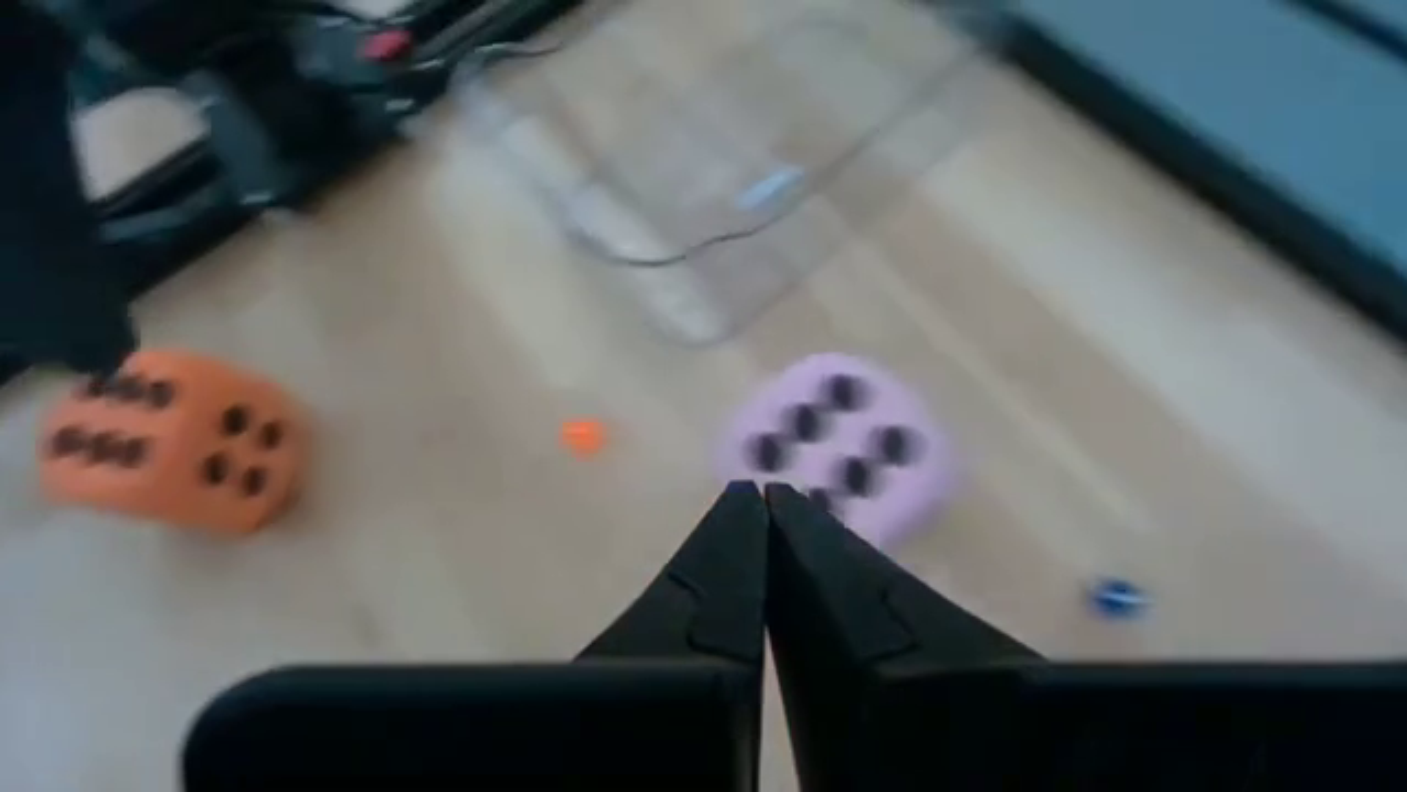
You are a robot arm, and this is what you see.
To put the orange die at [172, 443] where the pink die at [838, 436] is, should it go right or left in the photo?
Answer:
right
Fingers open to 11 centimeters. Is the orange die at [172, 443] too wide for them? (yes/no)
Answer:
No.
